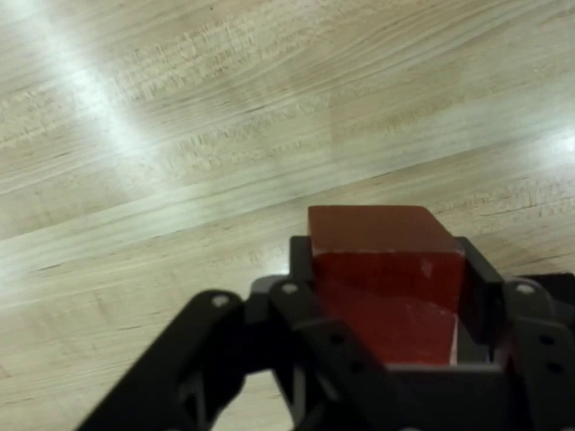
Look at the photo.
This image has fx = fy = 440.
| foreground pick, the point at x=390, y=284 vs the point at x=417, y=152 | the point at x=390, y=284 |
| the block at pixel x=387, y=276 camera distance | 14 cm |
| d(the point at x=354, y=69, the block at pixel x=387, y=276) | 12 cm |
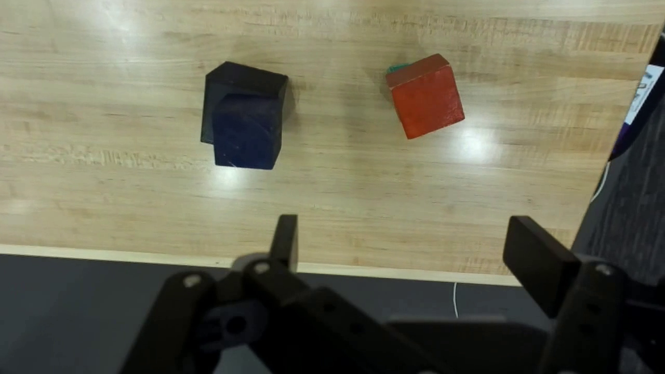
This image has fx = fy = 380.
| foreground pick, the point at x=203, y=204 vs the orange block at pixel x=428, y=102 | the orange block at pixel x=428, y=102 |
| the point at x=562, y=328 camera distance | 8 cm |
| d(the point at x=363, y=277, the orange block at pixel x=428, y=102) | 30 cm |
